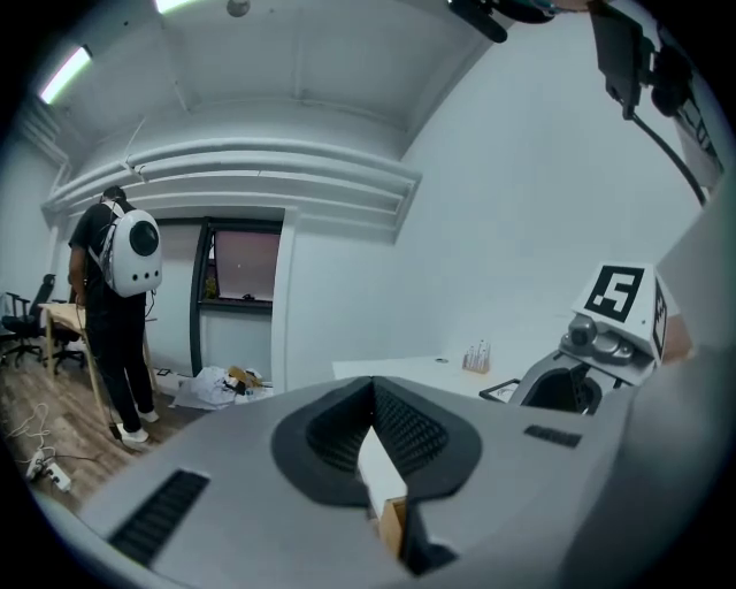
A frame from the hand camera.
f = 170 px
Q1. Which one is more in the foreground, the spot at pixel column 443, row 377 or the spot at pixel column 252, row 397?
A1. the spot at pixel column 443, row 377

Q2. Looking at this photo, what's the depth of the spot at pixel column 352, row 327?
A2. approx. 1.49 m

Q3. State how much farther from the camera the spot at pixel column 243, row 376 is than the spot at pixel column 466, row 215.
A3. approx. 0.50 m

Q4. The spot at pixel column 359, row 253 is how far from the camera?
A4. approx. 1.52 m

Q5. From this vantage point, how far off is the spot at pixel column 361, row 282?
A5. approx. 1.52 m

